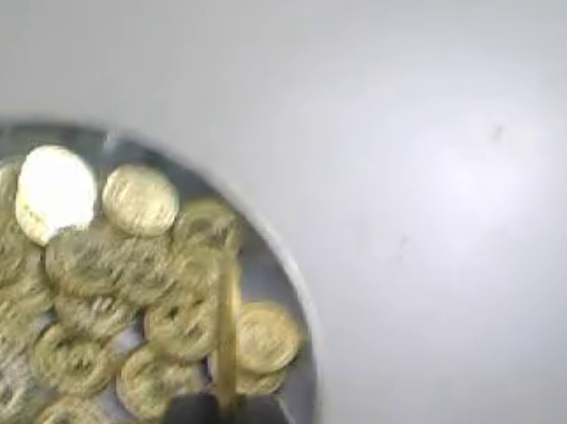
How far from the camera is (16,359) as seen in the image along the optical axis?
315 mm

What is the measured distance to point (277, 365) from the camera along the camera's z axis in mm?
366

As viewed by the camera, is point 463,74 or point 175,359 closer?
point 175,359

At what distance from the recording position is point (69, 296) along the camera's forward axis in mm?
339

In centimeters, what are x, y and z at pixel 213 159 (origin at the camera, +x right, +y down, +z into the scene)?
(-3.4, -2.6, 42.1)

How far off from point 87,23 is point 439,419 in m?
0.255

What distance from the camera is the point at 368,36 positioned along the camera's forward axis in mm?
536

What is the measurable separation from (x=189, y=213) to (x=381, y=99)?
0.172 metres

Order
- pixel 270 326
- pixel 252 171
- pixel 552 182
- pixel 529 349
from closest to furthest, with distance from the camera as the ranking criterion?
pixel 270 326, pixel 252 171, pixel 529 349, pixel 552 182

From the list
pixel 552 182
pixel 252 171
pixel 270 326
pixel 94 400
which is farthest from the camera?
pixel 552 182

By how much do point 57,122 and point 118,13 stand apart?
0.318 ft

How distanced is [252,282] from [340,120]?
0.134 meters

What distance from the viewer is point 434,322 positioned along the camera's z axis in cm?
43.9

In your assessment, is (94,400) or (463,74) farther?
(463,74)

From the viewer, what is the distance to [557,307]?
19.35 inches

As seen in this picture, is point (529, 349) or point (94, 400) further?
point (529, 349)

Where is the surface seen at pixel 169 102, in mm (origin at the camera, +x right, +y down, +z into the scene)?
(-56, -54, 426)

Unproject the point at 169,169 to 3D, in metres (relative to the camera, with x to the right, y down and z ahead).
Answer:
(-0.052, -0.019, 0.391)

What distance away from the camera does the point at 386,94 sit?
515mm

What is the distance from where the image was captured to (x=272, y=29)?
49.4 centimetres

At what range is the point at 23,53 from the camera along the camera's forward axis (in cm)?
39.7

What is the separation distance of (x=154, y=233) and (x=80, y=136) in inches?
2.14

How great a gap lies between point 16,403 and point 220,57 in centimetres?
22.6
